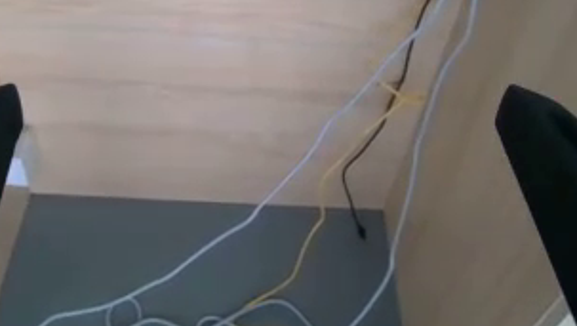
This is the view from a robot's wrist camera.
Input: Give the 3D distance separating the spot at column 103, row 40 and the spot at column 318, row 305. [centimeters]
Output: 60.2 cm.
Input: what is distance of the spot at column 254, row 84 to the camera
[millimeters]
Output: 1075 mm.
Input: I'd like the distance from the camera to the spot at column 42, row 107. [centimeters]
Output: 109.3 cm.
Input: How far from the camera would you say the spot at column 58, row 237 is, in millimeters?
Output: 1210 mm.
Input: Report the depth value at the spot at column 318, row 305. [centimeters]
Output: 119.0 cm.
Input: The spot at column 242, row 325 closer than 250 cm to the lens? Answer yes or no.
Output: Yes.
